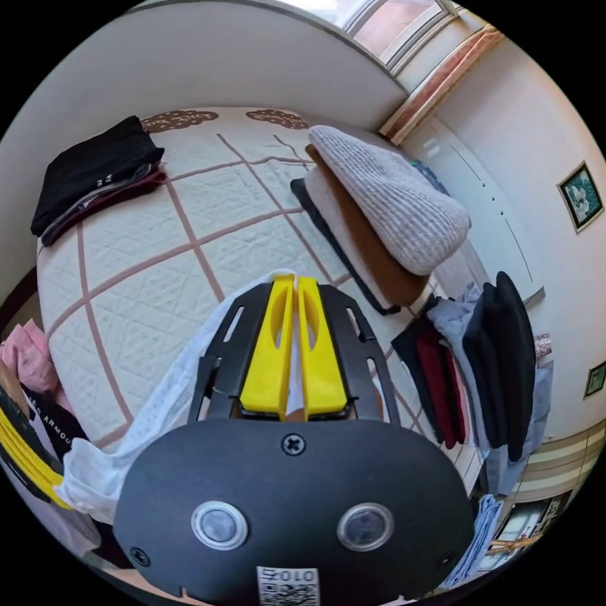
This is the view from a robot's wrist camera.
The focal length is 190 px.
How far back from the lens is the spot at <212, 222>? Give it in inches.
Roughly 11.2 inches
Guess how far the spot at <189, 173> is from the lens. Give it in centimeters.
Roughly 29.6 centimeters
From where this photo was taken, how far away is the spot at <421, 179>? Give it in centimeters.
Roughly 32.2 centimeters
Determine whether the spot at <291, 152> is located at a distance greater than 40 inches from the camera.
No
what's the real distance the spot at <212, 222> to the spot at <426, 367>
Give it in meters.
Roughly 0.486 meters
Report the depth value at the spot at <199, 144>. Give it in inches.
Roughly 13.2 inches
